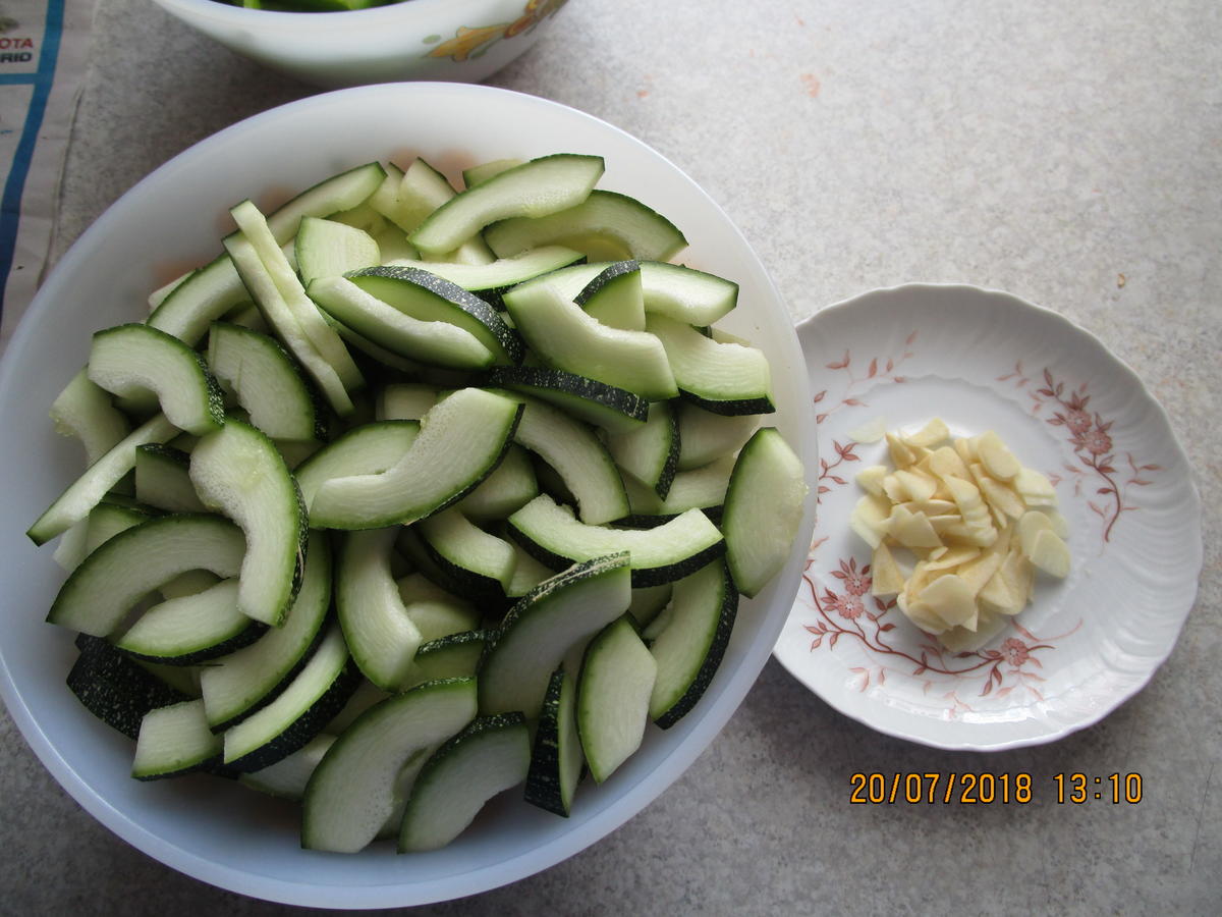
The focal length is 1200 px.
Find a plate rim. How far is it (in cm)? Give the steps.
Pixel: (1193, 534)
Endpoints: (1010, 747), (1029, 300)
Size in pixels = √((1029 − 1010)² + (747 − 300)²) = 447 px
Physical size ≈ 14.6 cm
Distance from the camera = focal length × physical size ÷ size in pixels = 1200 × 14.6 ÷ 447 = 39.2 cm
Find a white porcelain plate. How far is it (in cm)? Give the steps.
Pixel: (1046, 435)
Endpoints: (958, 288), (1032, 744)
Size in pixels = √((1032 − 958)² + (744 − 288)²) = 462 px
Physical size ≈ 15.4 cm
Distance from the camera = focal length × physical size ÷ size in pixels = 1200 × 15.4 ÷ 462 = 40.0 cm
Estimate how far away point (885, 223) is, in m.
0.42
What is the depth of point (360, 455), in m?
0.31
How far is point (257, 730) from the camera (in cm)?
29.9
